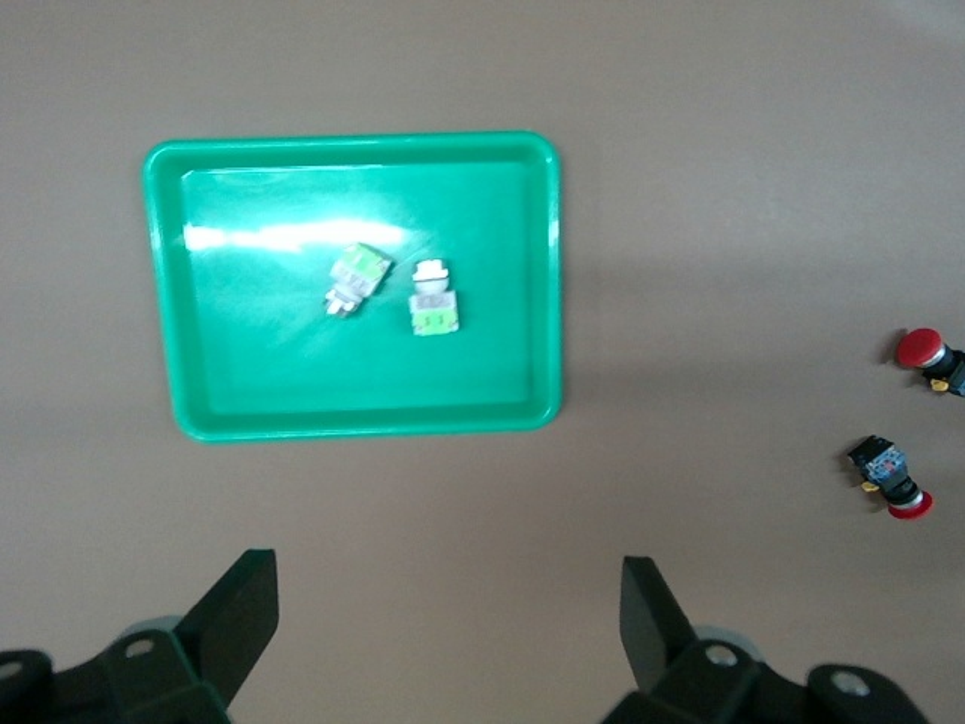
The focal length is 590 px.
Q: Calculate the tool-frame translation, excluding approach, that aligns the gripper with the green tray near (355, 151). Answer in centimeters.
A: Left 9.8 cm; up 21.1 cm
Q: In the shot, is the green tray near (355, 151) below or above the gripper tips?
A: Above
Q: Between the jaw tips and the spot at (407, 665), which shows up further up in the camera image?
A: The jaw tips
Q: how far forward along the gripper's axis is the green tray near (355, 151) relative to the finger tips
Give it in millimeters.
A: 330 mm
